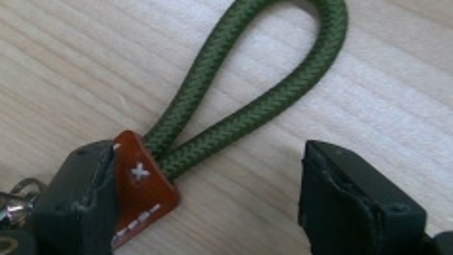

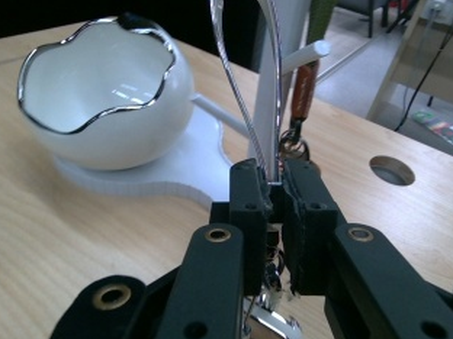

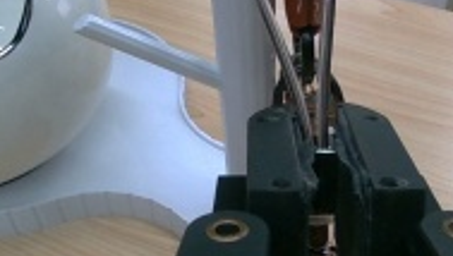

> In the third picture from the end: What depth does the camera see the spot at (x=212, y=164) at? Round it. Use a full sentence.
Looking through the camera, the spot at (x=212, y=164) is about 12 cm away.
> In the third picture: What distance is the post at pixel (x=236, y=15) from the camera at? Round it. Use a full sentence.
The scene depth at the post at pixel (x=236, y=15) is 15 cm.
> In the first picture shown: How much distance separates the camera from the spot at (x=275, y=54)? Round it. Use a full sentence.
The spot at (x=275, y=54) appears at a camera distance of 12 cm.
